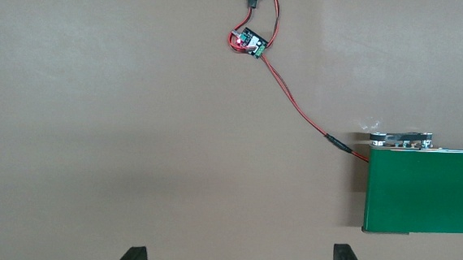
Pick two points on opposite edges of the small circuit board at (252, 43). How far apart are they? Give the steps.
Physical size: about 4.8 cm
Endpoints: (240, 35), (263, 50)
Size in the image = sqrt((263 - 240)^2 + (50 - 35)^2) = 27 px
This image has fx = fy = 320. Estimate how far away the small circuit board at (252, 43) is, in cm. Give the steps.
Distance = focal length * physical size / size in the image = 320 * 4.8 / 27 = 56.9 cm
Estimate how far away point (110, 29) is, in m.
0.56
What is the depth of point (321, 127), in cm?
59.6
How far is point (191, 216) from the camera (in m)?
0.62
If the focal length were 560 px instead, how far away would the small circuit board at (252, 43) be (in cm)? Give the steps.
Distance = focal length * physical size / size in the image = 560 * 4.8 / 27 = 99.6 cm
